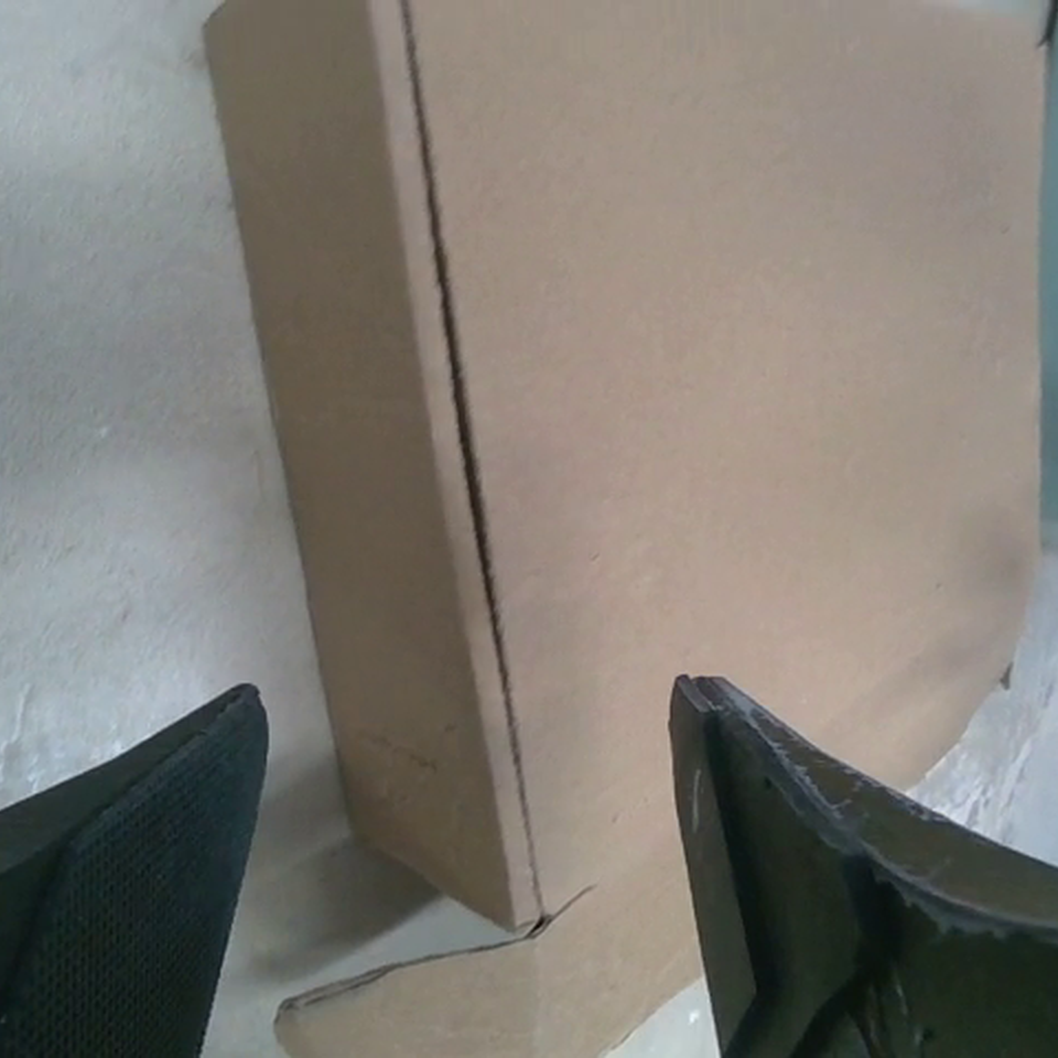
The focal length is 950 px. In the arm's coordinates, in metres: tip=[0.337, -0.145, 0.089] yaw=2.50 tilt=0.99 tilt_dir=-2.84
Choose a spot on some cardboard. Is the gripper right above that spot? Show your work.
Cardboard: at (638, 225)
Spot straight below the gripper: (248, 621)
Error right in the picture ~ 0.050 m
Error up in the picture ~ 0.081 m
Picture right, in the arm's axes = (cos(yaw), sin(yaw)) = (cos(2.50), sin(2.50)) = (-0.801, 0.598)
Picture up, in the arm's axes = (-sin(yaw), cos(yaw)) = (-0.598, -0.801)
Move = error right * picture right + error up * picture up = 0.050 * (-0.801, 0.598) + 0.081 * (-0.598, -0.801) = (-0.088, -0.035) m
Goal = tip + move = (0.337, -0.145) + (-0.088, -0.035) = (0.249, -0.180) m
Distance to move = sqrt((-0.088)**2 + (-0.035)**2) = 0.095 m
Lined up (within 0.02 m)? 0.095 >= 0.02, so no
